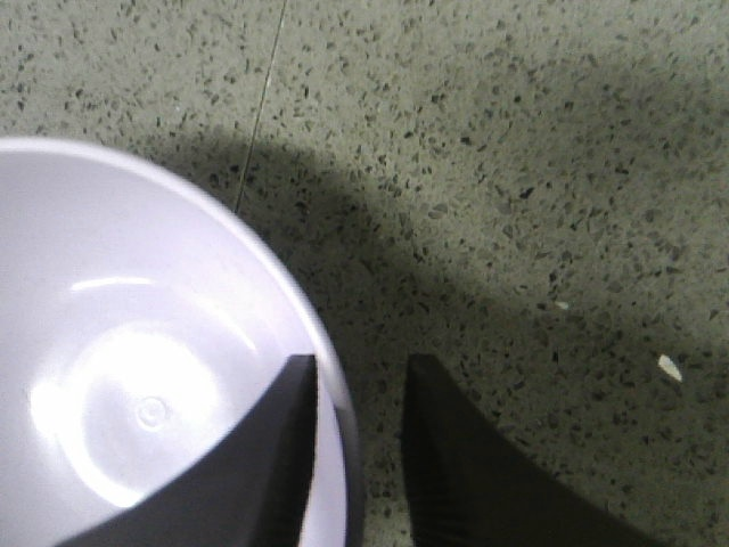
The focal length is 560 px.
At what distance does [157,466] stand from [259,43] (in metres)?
0.13

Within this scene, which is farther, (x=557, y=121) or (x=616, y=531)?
(x=557, y=121)

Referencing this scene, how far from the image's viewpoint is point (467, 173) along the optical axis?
16.4 centimetres

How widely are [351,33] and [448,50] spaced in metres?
0.03

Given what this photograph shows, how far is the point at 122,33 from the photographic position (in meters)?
0.17

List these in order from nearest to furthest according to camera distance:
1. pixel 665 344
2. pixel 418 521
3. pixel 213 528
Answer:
pixel 213 528, pixel 418 521, pixel 665 344

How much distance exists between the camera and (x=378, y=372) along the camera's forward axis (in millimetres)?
164

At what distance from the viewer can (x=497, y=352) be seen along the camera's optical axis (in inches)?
6.32

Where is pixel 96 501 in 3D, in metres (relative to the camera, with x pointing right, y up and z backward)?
(-0.075, -0.069, -0.161)

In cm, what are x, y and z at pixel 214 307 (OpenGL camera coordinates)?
(-4.1, -1.4, -15.6)

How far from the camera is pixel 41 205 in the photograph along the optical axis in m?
0.14

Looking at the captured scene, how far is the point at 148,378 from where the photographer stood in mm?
165

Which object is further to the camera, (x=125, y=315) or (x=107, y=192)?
(x=125, y=315)

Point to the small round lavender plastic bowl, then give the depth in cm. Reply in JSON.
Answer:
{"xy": [138, 343], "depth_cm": 16.5}

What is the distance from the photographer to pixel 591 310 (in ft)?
0.52

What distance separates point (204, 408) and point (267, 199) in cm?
6.3

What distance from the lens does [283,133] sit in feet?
0.55
